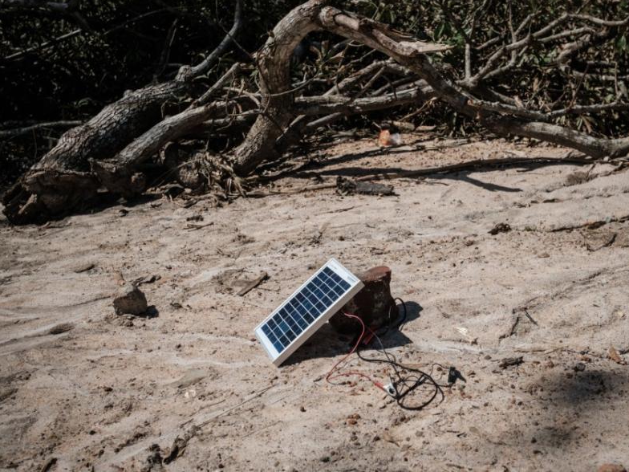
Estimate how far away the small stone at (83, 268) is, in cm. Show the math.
Opposite edges: (73, 271), (96, 264)
True size ≈ 15.2 cm
Apparent size = √((96 - 73)² + (271 - 264)²) = 24 px
Focal length ≈ 610 px
Distance = focal length × true size / apparent size = 610 × 15.2 / 24 = 386.3 cm
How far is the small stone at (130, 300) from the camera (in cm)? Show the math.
Opposite edges: (112, 302), (147, 302)
True size ≈ 18.4 cm
Apparent size = 147 - 112 = 35 px
Distance = focal length × true size / apparent size = 610 × 18.4 / 35 = 320.7 cm
